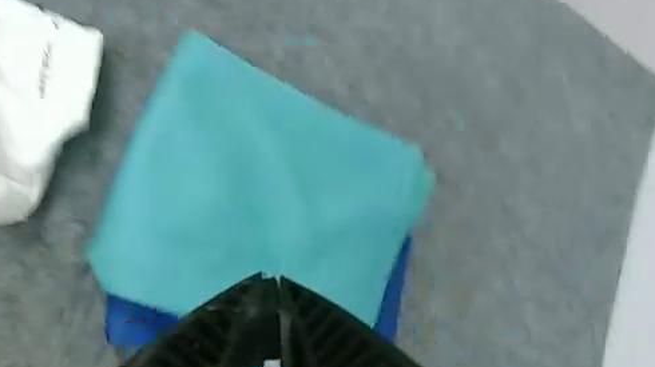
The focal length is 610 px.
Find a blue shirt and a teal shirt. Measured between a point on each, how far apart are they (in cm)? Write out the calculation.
Blue shirt: at (130, 319), depth ≈ 29.9 cm
Teal shirt: at (261, 184), depth ≈ 32.1 cm
Difference across the image ≈ 9.2 cm
Depth difference = 32.1 - 29.9 = 2.2 cm
Total distance = √(difference across the image² + depth difference²) = √(9.2² + 2.2²) = 9.5 cm
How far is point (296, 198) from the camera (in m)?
0.330
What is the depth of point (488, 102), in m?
0.450
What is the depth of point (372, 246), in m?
0.346
